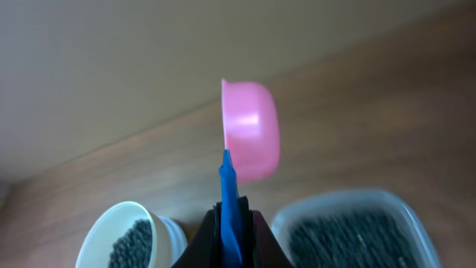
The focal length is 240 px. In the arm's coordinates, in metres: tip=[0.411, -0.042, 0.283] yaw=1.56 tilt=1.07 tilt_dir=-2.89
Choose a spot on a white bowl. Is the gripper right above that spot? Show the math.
White bowl: at (111, 226)
Where the gripper would land: below the picture
Offset right in the picture ≈ -0.351 m
Offset up in the picture ≈ 0.073 m
Picture right, in the arm's axes = (cos(yaw), sin(yaw)) = (cos(1.56), sin(1.56)) = (0.011, 1.000)
Picture up, in the arm's axes = (-sin(yaw), cos(yaw)) = (-1.000, 0.011)
Move = offset right × picture right + offset up × picture up = -0.351 × (0.011, 1.000) + 0.073 × (-1.000, 0.011) = (-0.077, -0.350) m
Goal = tip + move = (0.411, -0.042) + (-0.077, -0.350) = (0.334, -0.392) m
Length of the move = √((-0.077)² + (-0.350)²) = 0.358 m
Lined up (within 0.02 m)? 0.358 ≥ 0.02, so no
